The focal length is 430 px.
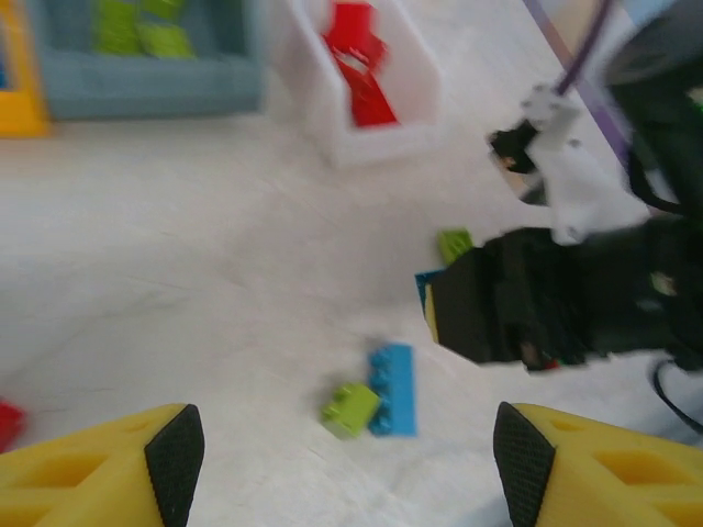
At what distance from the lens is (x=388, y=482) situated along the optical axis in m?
0.301

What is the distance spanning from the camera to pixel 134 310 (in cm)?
28.9

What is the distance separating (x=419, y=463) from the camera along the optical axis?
0.314 m

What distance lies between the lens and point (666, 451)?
0.067m

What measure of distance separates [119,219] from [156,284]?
5.8 cm

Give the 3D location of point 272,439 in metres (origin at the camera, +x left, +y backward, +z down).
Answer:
(0.048, -0.286, 0.117)

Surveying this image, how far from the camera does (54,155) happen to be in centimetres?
31.3

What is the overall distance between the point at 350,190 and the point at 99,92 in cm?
20.8

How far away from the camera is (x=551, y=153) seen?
0.678ft

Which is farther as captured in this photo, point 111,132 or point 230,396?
point 111,132

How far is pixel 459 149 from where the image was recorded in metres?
0.470

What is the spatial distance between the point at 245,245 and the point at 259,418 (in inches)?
5.11

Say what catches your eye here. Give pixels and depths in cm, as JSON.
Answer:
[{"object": "lime brick", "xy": [352, 408], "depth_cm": 28.2}, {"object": "loose blue brick", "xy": [394, 388], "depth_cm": 29.8}]

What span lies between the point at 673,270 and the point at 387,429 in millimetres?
195

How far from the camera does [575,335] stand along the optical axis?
0.625 ft

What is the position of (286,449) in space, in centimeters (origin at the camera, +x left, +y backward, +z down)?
(3.9, -28.7, 12.4)

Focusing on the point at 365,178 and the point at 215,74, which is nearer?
the point at 215,74

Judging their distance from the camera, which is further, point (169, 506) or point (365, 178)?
point (365, 178)
